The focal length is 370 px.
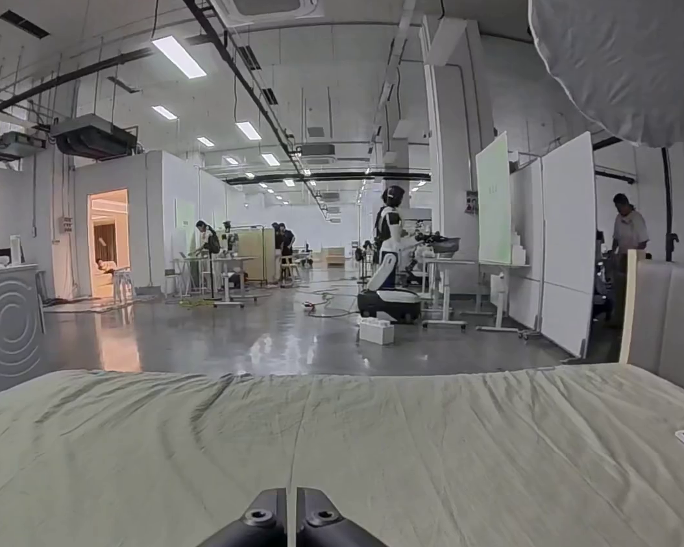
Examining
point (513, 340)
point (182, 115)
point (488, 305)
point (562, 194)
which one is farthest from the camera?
point (182, 115)

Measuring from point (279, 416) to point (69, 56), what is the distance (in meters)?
7.21

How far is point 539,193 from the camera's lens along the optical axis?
338.2 centimetres

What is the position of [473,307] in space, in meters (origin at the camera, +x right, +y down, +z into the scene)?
(1.861, 0.440, 5.035)

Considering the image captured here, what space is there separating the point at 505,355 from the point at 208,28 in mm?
4704

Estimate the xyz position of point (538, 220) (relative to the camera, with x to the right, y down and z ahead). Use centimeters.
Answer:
(198.2, -58.5, 343.8)

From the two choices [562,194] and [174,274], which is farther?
[174,274]

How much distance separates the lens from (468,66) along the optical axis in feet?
18.94

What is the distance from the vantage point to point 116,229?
6661 mm

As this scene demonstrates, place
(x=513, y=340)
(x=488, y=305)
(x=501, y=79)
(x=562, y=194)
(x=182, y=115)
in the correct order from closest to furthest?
(x=562, y=194)
(x=513, y=340)
(x=488, y=305)
(x=501, y=79)
(x=182, y=115)

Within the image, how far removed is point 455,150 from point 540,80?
9.521 ft

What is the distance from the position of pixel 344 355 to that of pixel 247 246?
179.52 inches

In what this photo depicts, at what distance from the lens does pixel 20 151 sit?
5.15 meters

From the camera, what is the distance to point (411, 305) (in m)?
4.06

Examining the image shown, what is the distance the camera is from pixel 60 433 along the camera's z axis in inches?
21.43

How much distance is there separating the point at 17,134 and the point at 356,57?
6.63 meters

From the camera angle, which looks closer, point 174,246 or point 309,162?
point 174,246

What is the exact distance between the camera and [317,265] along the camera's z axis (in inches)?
280.04

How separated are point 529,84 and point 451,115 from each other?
224.2 cm

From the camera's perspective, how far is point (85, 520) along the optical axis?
32.7 centimetres

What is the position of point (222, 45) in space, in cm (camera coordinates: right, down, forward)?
(-141.6, -302.9, 411.5)

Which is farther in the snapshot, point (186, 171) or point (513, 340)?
point (186, 171)

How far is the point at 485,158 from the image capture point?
433.0 centimetres
